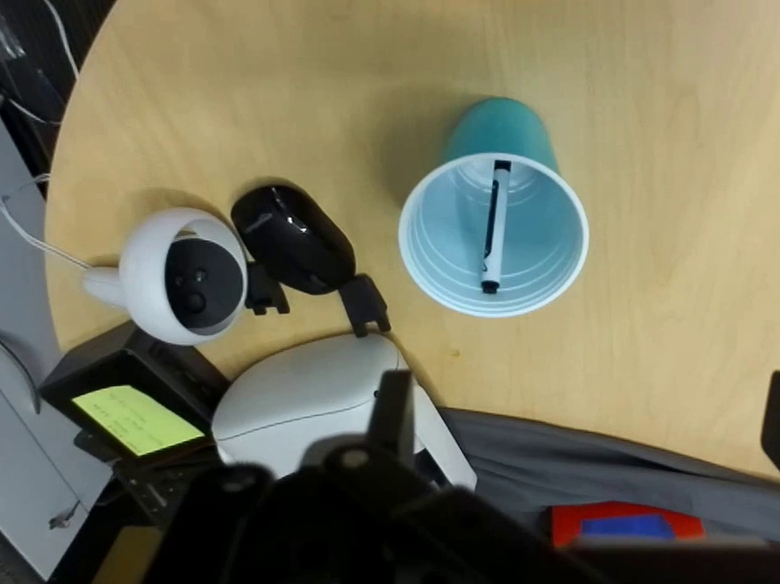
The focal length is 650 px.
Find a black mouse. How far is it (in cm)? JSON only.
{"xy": [295, 241], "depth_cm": 43.9}
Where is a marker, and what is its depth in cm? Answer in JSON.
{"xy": [497, 214], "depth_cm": 37.9}
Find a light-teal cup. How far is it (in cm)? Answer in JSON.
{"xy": [501, 132], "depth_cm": 35.1}
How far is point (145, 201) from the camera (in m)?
0.463
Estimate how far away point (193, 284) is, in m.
0.462
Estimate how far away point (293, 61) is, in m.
0.398
